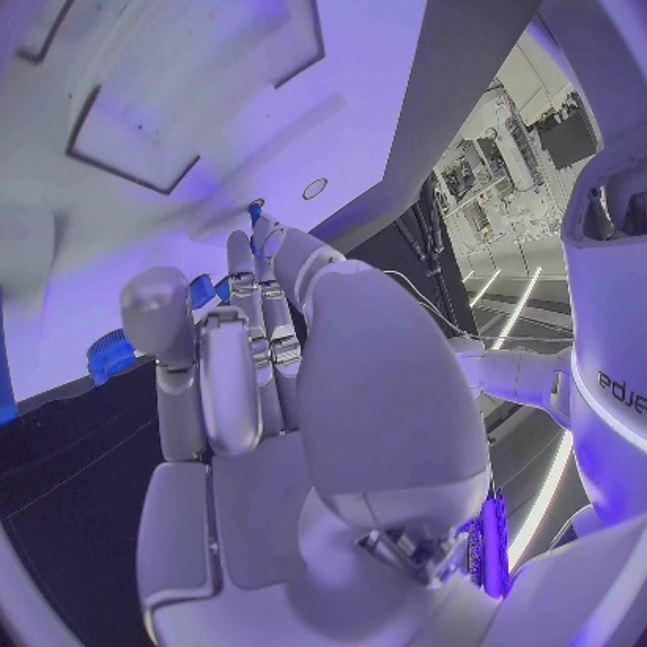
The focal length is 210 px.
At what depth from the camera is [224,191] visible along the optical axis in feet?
0.328

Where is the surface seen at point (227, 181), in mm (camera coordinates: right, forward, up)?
(-51, 95, 59)

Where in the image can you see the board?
(140,68)

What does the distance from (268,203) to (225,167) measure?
2.08 inches

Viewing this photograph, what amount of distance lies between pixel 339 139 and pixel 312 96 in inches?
1.84

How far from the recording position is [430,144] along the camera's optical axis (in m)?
0.208

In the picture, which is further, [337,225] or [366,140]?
[337,225]

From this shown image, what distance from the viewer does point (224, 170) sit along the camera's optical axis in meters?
0.087

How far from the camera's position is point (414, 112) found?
13.1cm

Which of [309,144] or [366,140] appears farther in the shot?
[366,140]

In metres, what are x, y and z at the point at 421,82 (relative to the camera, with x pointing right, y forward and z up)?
(0.068, 0.098, 0.130)

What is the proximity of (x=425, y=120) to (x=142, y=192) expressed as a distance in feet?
0.739

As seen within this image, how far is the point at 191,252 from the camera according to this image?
0.424ft

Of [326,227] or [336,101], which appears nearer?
[336,101]

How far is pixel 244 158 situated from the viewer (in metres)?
0.088

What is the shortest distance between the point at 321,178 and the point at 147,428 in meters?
0.872

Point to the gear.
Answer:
[107, 356]

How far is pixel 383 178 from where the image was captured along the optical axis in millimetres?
237

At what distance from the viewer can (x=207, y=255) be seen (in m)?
0.145
